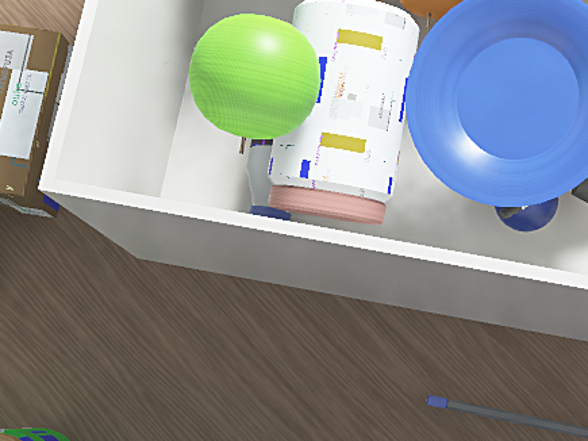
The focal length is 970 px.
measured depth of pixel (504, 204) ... 603 mm
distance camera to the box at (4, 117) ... 679 mm
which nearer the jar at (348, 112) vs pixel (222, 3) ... the jar at (348, 112)
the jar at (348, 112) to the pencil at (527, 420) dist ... 254 mm
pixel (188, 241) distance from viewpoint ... 591 mm
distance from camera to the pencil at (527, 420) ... 675 mm
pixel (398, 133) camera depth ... 631 mm
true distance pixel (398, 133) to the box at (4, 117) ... 270 mm
